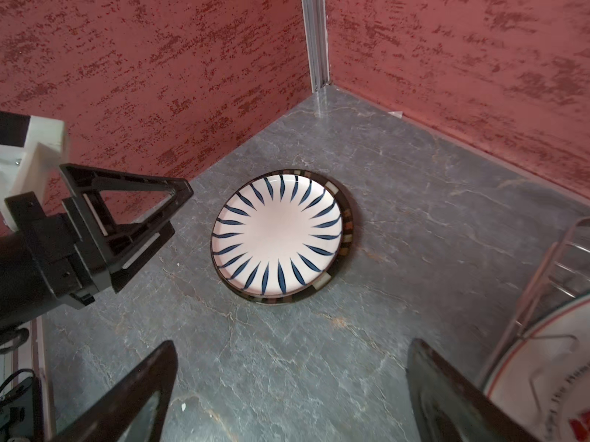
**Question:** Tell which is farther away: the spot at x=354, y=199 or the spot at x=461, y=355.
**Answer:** the spot at x=354, y=199

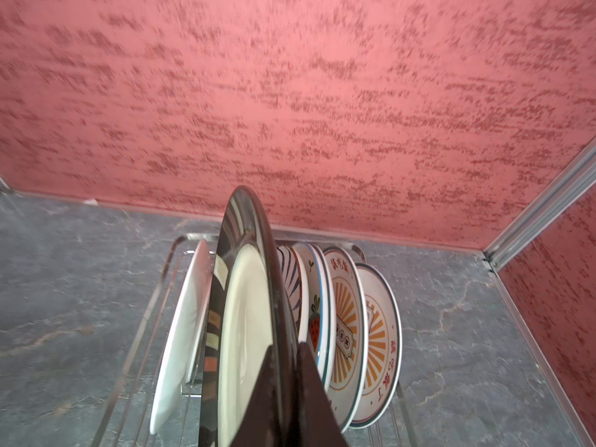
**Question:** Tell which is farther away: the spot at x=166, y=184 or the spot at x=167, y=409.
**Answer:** the spot at x=166, y=184

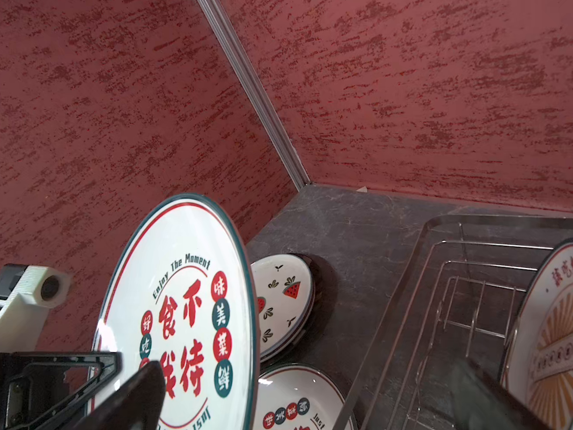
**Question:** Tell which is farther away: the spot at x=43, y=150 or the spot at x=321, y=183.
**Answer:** the spot at x=321, y=183

